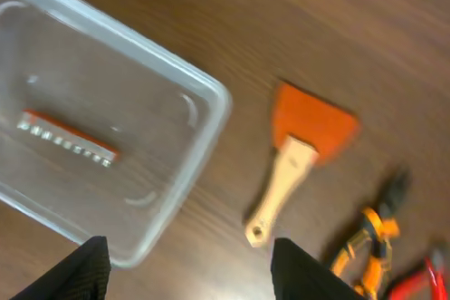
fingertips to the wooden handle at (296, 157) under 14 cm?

no

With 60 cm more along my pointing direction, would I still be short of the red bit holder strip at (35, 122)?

no

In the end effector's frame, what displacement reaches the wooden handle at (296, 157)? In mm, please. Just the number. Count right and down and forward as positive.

[121, 80, 221]

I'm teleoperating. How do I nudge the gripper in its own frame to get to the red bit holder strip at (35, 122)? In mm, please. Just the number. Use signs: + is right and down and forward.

[-183, 53, 257]

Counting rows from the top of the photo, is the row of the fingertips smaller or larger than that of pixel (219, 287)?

smaller

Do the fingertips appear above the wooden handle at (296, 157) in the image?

no

